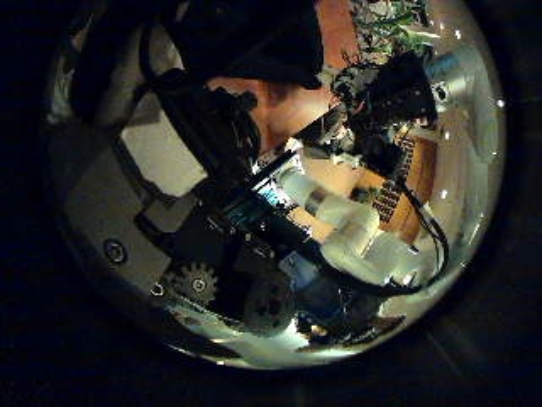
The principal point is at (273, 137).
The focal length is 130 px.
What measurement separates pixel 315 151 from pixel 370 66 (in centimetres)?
112.3

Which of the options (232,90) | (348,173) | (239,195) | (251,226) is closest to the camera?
(232,90)

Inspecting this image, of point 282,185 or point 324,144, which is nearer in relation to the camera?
point 282,185

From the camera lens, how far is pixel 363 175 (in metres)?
4.186

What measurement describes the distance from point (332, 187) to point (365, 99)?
10.009 feet

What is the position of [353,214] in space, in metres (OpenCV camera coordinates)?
(0.192, 0.184, 0.244)

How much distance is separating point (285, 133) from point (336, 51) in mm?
342

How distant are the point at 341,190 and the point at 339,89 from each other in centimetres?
376.2

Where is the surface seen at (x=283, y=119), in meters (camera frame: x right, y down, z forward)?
(0.026, -0.042, 0.304)

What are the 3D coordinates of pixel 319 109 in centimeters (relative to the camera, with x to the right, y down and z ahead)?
(14.1, -8.5, 37.3)

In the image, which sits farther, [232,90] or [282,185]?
[282,185]

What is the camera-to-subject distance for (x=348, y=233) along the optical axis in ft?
0.694

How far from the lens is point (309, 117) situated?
1.169ft

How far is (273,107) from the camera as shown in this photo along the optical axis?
0.280 m

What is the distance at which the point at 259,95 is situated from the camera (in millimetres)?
253

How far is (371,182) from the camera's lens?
385.0 cm

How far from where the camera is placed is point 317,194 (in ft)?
1.074

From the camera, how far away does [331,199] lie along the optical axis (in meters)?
0.301

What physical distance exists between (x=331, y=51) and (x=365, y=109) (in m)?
0.314

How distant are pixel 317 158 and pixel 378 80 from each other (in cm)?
119.9

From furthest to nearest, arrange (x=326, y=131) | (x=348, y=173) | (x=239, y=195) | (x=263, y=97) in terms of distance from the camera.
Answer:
(x=348, y=173) → (x=326, y=131) → (x=239, y=195) → (x=263, y=97)

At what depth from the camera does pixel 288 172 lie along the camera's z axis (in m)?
0.425

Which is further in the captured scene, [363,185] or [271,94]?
[363,185]
